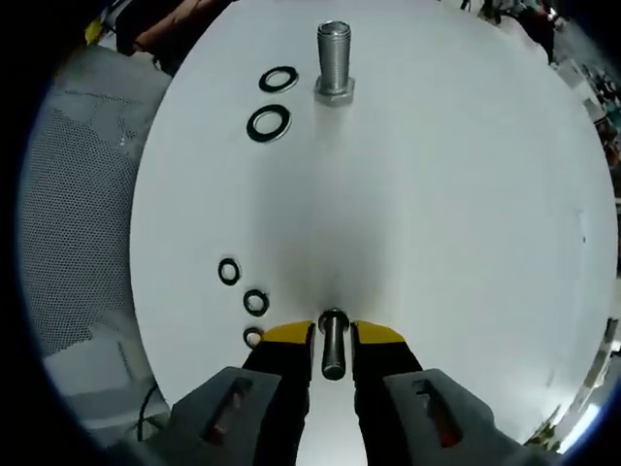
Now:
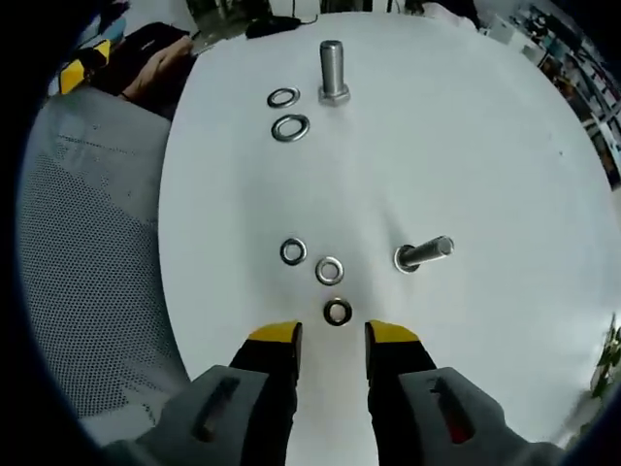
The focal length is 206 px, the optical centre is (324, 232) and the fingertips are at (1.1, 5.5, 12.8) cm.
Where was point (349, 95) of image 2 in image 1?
[351, 96]
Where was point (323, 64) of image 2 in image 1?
[321, 53]
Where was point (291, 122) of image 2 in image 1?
[272, 117]
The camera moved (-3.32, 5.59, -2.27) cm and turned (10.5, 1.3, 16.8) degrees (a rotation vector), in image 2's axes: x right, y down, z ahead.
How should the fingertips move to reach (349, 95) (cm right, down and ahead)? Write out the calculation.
Same point in image 1: (351, 96)
Lens distortion: too large to triangulate
Depth by eye ~ 17.0 cm
Right of the camera ~ 2.5 cm
Down from the camera ~ -13.5 cm
Offset = (right, down, depth) - fingertips = (2.5, -13.5, 17.0) - (1.1, 5.5, 12.8) = (1.4, -19.0, 4.2) cm
If I closed now, would that point be between the fingertips? no
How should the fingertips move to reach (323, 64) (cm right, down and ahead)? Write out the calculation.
Same point in image 1: (321, 53)
Lens distortion: too large to triangulate
Depth by eye ~ 13.4 cm
Right of the camera ~ -0.1 cm
Down from the camera ~ -14.5 cm
Offset = (right, down, depth) - fingertips = (-0.1, -14.5, 13.4) - (1.1, 5.5, 12.8) = (-1.2, -20.0, 0.6) cm
If I closed now, would that point be between the fingertips? no
